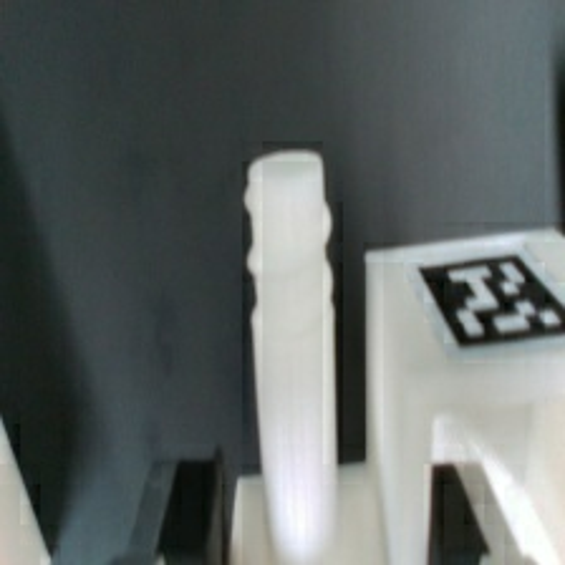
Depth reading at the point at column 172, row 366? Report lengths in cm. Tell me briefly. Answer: In this image, the depth of the point at column 172, row 366 is roughly 15 cm.
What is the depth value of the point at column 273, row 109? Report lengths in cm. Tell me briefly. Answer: The point at column 273, row 109 sits 14 cm from the camera.
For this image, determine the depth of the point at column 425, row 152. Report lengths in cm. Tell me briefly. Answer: From the lens, the point at column 425, row 152 is about 14 cm away.
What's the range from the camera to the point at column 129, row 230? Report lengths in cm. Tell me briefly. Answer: In camera coordinates, the point at column 129, row 230 has a depth of 14 cm.
